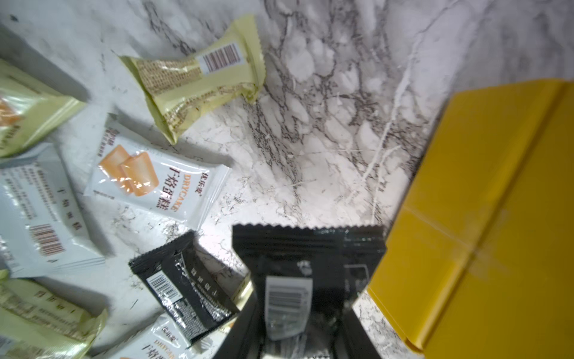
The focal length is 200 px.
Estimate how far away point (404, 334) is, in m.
0.166
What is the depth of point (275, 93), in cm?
15.5
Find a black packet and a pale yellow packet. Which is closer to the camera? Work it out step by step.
Black packet: pixel (170, 269), depth ≈ 15.4 cm
Pale yellow packet: pixel (188, 86), depth ≈ 11.9 cm
Compare the depths: 11.9 < 15.4
Closer to the camera: pale yellow packet
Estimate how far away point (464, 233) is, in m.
0.146
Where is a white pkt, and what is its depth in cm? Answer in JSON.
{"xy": [174, 186], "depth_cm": 14.1}
